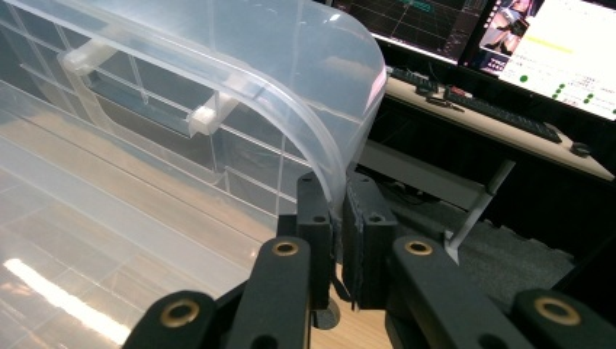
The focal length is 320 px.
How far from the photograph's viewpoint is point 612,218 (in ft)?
5.84

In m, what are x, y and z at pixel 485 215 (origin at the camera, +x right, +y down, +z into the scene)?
(1.143, 0.264, 2.010)

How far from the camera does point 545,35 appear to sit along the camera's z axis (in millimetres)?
1200

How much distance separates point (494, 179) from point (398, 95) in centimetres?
76.3

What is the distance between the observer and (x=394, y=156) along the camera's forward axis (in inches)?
63.44

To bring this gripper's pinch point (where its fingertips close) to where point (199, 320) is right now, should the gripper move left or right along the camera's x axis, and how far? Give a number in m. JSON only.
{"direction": "left", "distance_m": 0.027}

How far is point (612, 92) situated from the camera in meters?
1.19

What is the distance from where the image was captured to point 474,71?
1335 millimetres

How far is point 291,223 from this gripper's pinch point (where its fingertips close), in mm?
26

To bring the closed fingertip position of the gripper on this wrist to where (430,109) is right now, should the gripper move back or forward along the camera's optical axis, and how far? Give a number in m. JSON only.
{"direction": "forward", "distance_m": 0.878}

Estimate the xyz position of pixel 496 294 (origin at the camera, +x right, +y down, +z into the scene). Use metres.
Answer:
(0.896, 0.568, 1.487)

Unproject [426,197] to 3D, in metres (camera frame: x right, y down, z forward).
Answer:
(0.766, 0.144, 2.027)

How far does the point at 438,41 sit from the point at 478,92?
0.31m

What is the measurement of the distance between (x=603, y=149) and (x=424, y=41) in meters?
1.10

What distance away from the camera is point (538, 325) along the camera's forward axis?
0.05 meters

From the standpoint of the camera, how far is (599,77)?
3.901 feet

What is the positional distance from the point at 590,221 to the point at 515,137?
4.367ft

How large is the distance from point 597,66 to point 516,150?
0.65 metres

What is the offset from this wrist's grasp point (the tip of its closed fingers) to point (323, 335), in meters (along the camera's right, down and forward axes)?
(0.009, 0.168, 0.231)

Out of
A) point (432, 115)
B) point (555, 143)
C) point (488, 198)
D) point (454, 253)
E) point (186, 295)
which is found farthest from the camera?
point (454, 253)

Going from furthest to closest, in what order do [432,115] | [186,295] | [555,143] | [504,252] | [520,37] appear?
[504,252] → [520,37] → [555,143] → [432,115] → [186,295]

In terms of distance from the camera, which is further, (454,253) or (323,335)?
(454,253)

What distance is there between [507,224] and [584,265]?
98.5 centimetres

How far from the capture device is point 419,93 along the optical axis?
3.764 feet

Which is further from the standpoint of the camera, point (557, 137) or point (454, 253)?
point (454, 253)

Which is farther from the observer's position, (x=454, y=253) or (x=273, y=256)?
(x=454, y=253)

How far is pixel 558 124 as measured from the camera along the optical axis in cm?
157.8
